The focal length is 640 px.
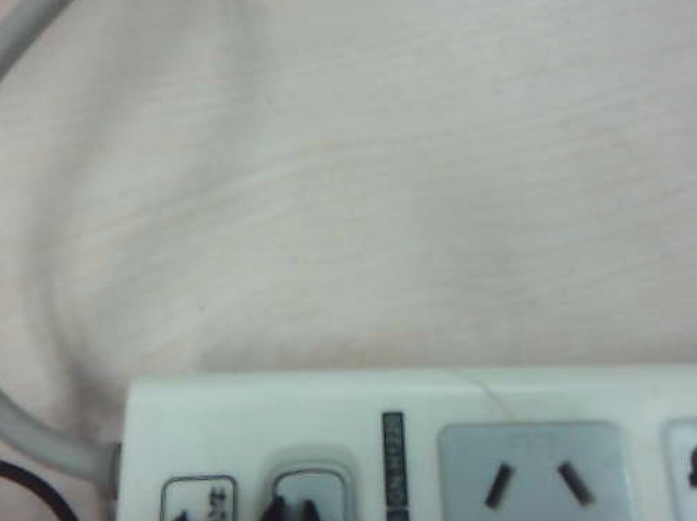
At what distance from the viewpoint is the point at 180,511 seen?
110 mm

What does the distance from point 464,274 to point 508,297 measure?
0.01 meters

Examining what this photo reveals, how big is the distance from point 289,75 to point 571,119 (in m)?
0.08

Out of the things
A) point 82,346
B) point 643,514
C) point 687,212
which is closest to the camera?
point 643,514

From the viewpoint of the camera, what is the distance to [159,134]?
0.17 m

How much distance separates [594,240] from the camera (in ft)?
0.56

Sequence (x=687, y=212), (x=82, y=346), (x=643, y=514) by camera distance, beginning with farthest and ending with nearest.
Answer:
1. (x=687, y=212)
2. (x=82, y=346)
3. (x=643, y=514)

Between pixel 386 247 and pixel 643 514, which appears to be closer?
pixel 643 514

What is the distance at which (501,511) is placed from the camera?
0.371ft

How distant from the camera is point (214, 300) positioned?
6.25 inches

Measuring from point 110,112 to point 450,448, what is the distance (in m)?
0.12

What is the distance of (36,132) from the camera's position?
0.17 metres

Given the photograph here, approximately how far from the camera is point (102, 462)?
0.13 metres

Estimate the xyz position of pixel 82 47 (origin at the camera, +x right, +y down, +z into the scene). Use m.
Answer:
(-0.074, -0.059, 0.180)

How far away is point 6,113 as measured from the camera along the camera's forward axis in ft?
0.56

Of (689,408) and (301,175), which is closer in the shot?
(689,408)

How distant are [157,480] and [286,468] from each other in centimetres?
2.2

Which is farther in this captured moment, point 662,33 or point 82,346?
point 662,33

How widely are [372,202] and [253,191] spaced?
0.103ft

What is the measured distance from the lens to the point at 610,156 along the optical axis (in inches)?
7.00

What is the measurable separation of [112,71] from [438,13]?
0.312ft

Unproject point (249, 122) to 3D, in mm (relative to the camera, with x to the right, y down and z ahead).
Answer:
(-27, -38, 175)

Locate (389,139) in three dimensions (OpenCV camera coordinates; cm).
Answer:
(1.1, -3.4, 17.6)
